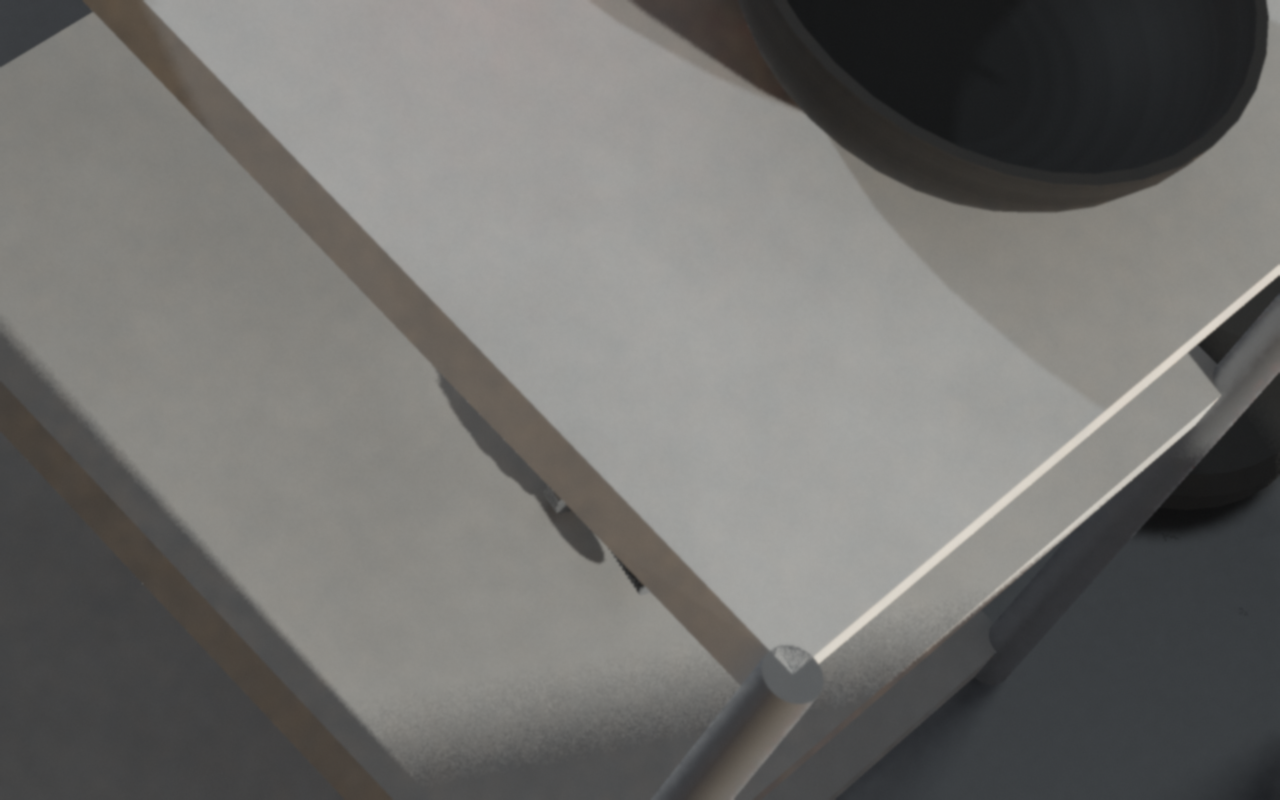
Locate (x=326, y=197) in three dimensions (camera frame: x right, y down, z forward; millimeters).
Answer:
(-66, -42, 922)

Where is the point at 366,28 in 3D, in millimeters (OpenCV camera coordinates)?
(-59, -80, 948)

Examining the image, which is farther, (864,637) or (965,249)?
(864,637)

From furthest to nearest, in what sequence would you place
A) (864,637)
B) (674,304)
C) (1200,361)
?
(1200,361), (864,637), (674,304)

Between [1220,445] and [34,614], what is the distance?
0.389m

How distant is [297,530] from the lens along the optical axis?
3.448 feet

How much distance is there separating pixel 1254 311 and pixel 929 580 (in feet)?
1.051

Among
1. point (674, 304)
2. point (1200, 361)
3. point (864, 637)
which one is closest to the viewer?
point (674, 304)

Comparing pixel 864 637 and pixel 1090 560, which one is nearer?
pixel 864 637

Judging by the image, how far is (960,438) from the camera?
947mm

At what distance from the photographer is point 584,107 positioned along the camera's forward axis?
958 mm

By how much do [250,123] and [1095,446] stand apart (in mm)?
311

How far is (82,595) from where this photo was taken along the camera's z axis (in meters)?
1.192

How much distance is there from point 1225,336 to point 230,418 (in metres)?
0.433

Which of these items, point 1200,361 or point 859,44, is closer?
point 859,44

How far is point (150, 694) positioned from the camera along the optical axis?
1184 mm

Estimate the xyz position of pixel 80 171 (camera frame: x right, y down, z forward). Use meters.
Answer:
(-0.138, -0.056, 1.084)

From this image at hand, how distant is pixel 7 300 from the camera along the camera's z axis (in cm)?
105.6

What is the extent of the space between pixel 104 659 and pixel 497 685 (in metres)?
0.175

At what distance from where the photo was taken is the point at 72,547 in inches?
47.21

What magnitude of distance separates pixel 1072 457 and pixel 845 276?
206 mm

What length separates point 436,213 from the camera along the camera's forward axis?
92.8 cm

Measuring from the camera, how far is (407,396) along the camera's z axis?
1.083 m
